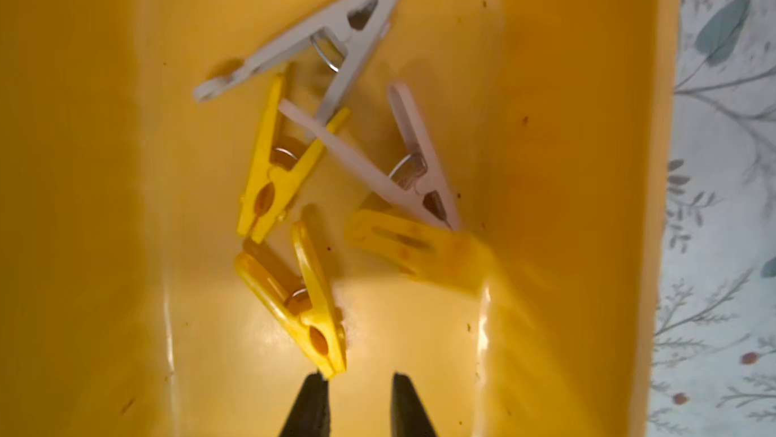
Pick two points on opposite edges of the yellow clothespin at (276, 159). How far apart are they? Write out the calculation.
True span ≈ 2.2 cm
Endpoints: (254, 154), (313, 169)
Apparent span = sqrt((313 - 254)^2 + (169 - 154)^2) = 61 px
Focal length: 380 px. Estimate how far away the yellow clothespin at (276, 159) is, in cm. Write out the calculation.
Depth = focal length * true span / apparent span = 380 * 2.2 / 61 = 13.7 cm
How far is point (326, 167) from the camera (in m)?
0.150
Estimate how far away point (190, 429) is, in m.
0.157
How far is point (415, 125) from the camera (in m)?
0.141
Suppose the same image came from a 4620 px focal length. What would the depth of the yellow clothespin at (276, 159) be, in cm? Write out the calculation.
Depth = focal length * true span / apparent span = 4620 * 2.2 / 61 = 166.6 cm
